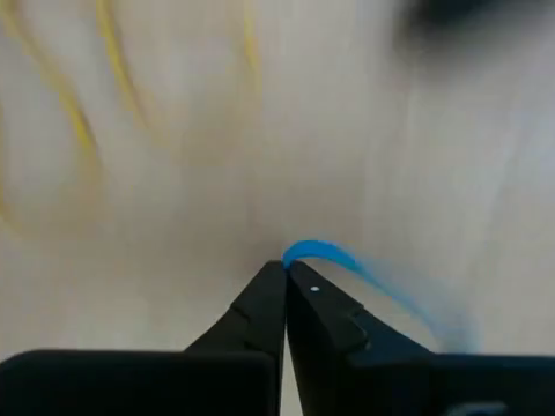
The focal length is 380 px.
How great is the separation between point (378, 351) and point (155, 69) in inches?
3.70

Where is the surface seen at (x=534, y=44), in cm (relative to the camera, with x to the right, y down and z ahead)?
(7.8, -5.0, 12.0)

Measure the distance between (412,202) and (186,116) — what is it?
7.5cm

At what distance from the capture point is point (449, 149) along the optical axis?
0.121 m

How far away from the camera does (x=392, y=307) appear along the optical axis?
0.409 feet

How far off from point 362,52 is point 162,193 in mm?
73

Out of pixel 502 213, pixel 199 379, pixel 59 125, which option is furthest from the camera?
pixel 502 213

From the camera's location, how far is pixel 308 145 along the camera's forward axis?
115 millimetres

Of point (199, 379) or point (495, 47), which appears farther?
point (495, 47)

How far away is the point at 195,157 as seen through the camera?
0.111m

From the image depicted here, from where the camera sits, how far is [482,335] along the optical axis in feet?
0.427

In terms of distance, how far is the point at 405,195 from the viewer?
0.396ft

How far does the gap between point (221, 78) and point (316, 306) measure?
7.1 cm

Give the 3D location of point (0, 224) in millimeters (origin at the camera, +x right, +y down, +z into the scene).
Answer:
(-84, 5, 106)

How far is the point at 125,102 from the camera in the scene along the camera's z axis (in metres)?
0.107

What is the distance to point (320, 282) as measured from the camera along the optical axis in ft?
0.293

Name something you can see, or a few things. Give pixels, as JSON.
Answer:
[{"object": "blue rubber band", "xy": [319, 251]}]
